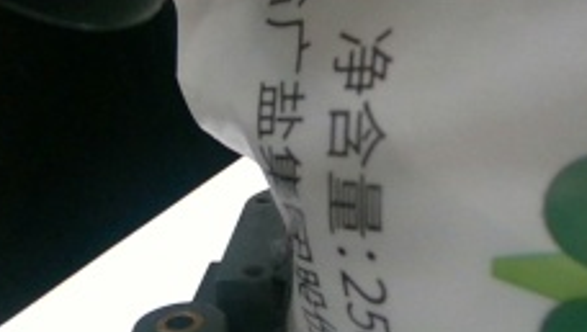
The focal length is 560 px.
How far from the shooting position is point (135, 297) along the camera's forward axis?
356 mm

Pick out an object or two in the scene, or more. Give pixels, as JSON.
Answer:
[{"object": "white printed salt packet", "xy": [570, 147]}]

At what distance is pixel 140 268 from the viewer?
388mm

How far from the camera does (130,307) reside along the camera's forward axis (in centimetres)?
34.9

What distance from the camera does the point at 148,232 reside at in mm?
434

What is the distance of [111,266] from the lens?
401mm
